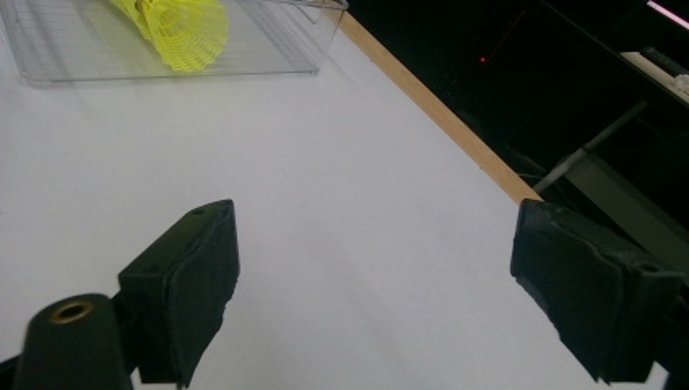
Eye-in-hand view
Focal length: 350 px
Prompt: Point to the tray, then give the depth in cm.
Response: (244, 69), 32.7 centimeters

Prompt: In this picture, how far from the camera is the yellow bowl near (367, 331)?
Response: not in frame

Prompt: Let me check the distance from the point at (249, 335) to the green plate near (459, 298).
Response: not in view

